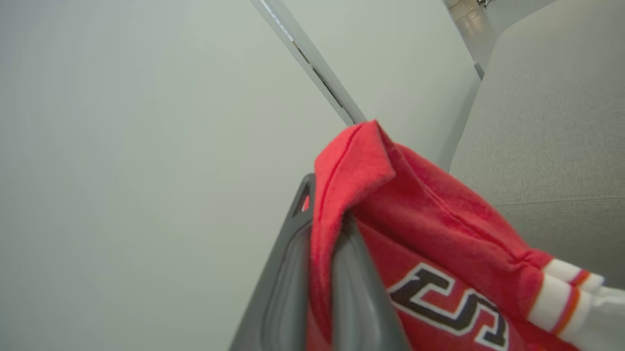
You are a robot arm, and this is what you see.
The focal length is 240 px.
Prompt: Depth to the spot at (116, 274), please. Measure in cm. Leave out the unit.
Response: 37.9

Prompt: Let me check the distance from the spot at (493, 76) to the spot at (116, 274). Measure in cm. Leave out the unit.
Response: 111.4

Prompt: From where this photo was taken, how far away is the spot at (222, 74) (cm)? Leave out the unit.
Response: 53.0

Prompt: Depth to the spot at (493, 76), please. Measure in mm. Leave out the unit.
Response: 766

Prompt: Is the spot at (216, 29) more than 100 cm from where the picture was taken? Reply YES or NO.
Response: NO.

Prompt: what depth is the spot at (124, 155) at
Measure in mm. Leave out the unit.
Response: 402

